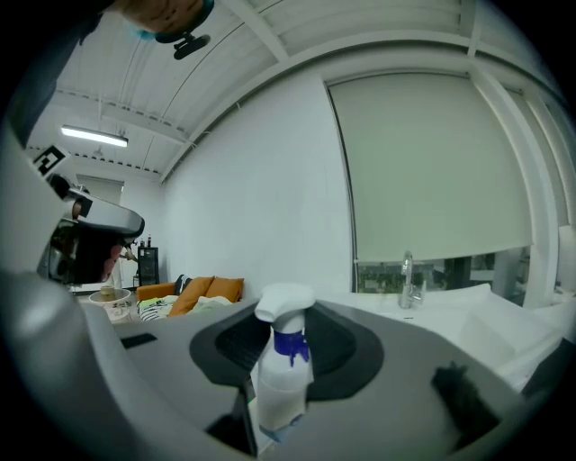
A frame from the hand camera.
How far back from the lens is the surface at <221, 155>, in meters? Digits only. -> 1.263
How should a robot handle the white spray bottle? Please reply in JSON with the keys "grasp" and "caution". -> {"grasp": "Hold the bottle around its body and keep it upright.", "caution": "Avoid pressing the trigger, so that no liquid is sprayed."}
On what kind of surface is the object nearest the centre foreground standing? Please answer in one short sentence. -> It is standing on a grey surface with a black recessed area.
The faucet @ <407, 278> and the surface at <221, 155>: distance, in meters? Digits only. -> 1.793
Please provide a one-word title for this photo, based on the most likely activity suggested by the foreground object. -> Cleaning
